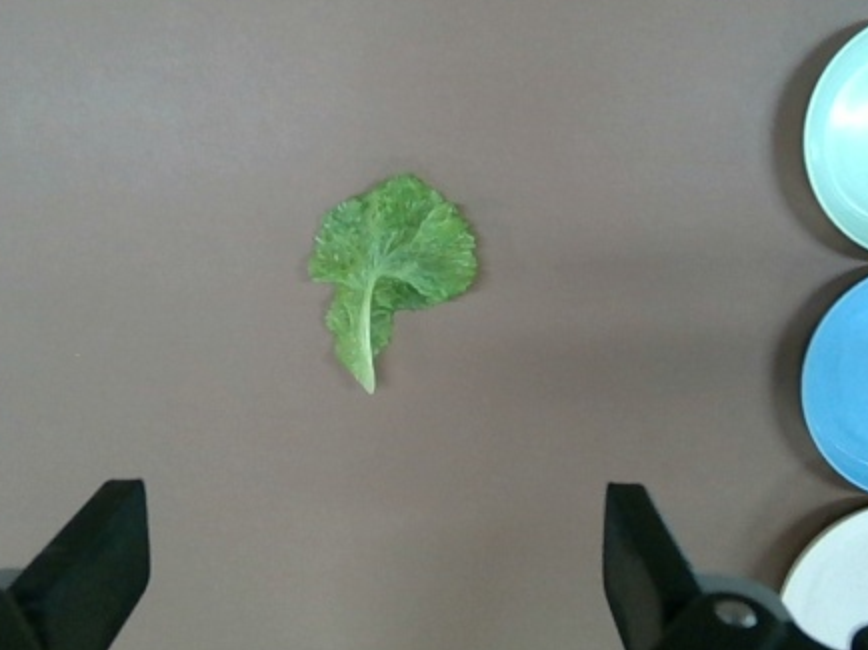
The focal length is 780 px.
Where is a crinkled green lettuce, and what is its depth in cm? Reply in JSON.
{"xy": [399, 245], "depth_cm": 61.5}
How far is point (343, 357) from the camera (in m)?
0.635
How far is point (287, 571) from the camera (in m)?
0.655
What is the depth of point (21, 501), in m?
0.646
